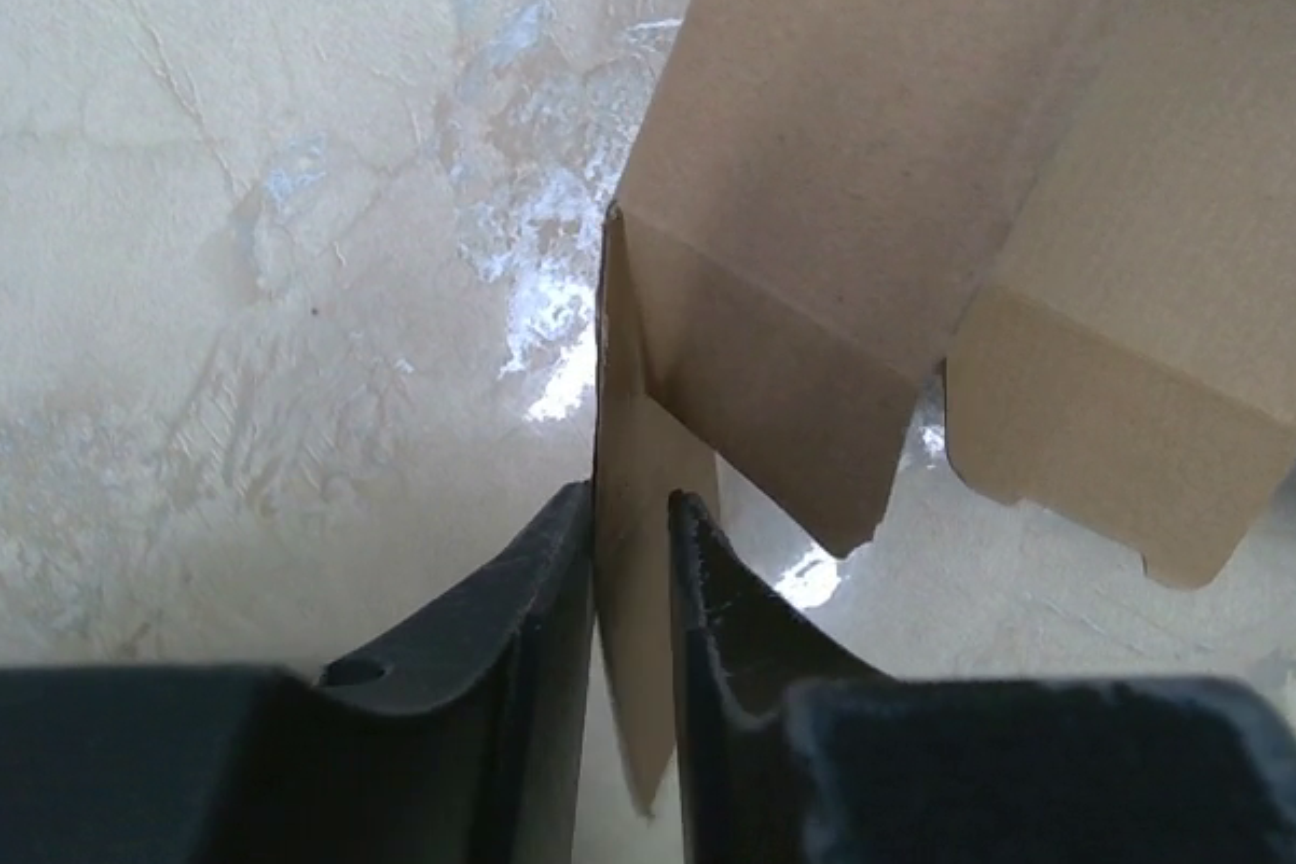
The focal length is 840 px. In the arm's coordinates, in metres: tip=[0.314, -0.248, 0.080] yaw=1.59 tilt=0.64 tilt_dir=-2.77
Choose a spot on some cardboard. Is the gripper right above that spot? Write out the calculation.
Cardboard: at (906, 7)
Spot straight below the gripper: (631, 503)
Offset right in the picture ≈ 0.041 m
Offset up in the picture ≈ 0.077 m
Picture right, in the arm's axes = (cos(yaw), sin(yaw)) = (cos(1.59), sin(1.59)) = (-0.019, 1.000)
Picture up, in the arm's axes = (-sin(yaw), cos(yaw)) = (-1.000, -0.019)
Move = offset right * picture right + offset up * picture up = 0.041 * (-0.019, 1.000) + 0.077 * (-1.000, -0.019) = (-0.078, 0.040) m
New position = tip + move = (0.314, -0.248) + (-0.078, 0.040) = (0.236, -0.208) m
Length of the move = sqrt((-0.078)^2 + 0.040^2) = 0.088 m
Lined up (within 0.02 m)? 0.088 >= 0.02, so no
